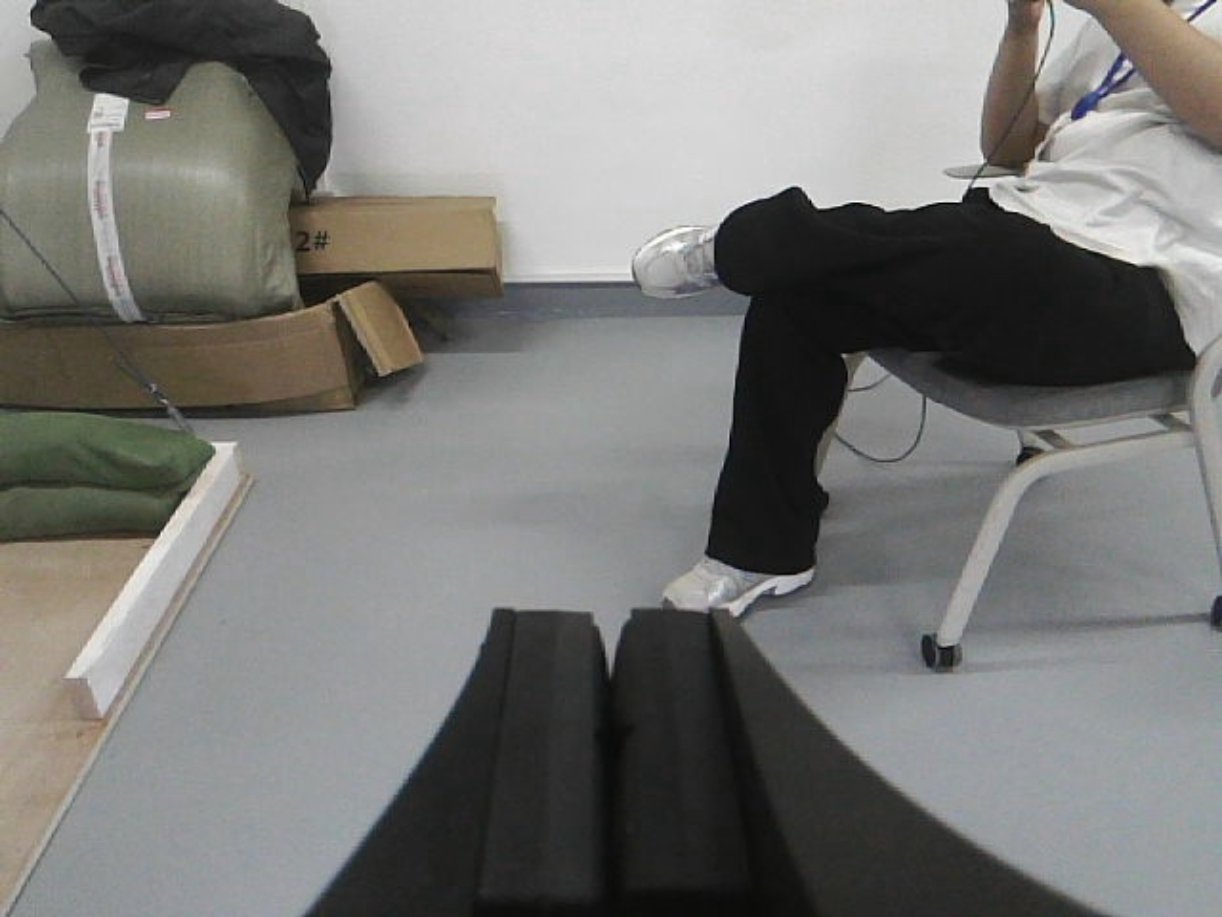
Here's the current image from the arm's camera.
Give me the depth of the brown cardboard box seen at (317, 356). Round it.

209 centimeters

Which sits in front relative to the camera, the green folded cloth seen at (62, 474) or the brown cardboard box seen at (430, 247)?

the green folded cloth

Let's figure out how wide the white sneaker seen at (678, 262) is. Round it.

13 centimeters

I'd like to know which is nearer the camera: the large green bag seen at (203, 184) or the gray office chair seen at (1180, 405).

the gray office chair

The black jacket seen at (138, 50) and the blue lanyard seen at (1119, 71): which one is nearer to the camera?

the blue lanyard

